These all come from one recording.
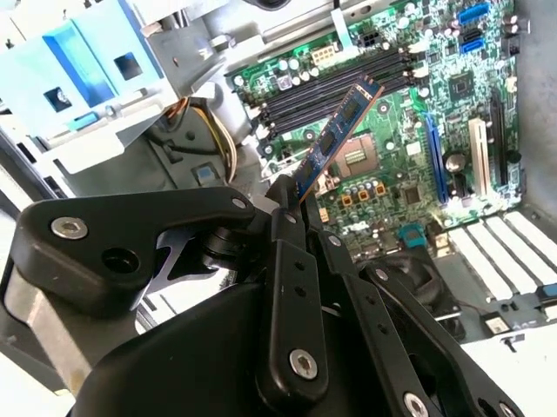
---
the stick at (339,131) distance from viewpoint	136 millimetres
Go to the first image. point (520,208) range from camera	382 millimetres
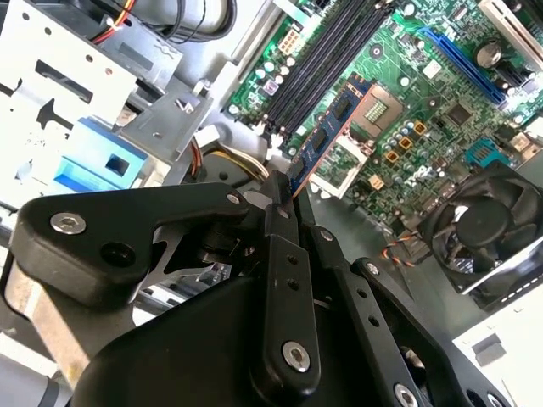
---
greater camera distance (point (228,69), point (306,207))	point (228,69)
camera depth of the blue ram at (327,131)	135 millimetres
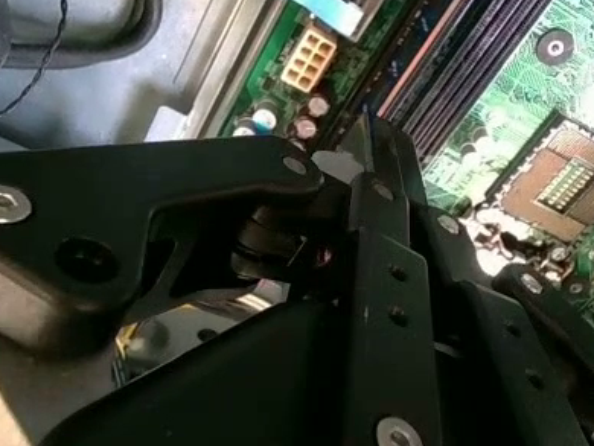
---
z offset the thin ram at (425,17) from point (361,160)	21 millimetres
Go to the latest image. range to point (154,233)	88 millimetres
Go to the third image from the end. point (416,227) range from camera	391 millimetres
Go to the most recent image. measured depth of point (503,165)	209 millimetres
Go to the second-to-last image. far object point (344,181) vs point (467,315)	point (344,181)
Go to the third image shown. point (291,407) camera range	72 millimetres
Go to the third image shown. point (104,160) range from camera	88 millimetres
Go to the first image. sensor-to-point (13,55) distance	165 millimetres
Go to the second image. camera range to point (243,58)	309 millimetres
